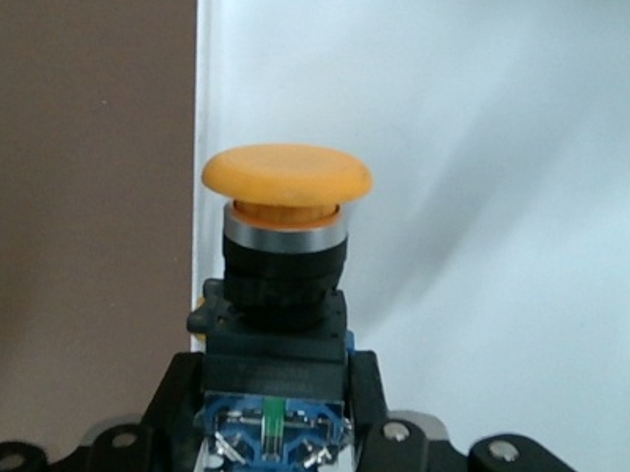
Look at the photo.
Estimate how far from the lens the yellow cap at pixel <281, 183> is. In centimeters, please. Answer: 15 cm
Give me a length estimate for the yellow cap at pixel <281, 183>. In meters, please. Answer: 0.04 m
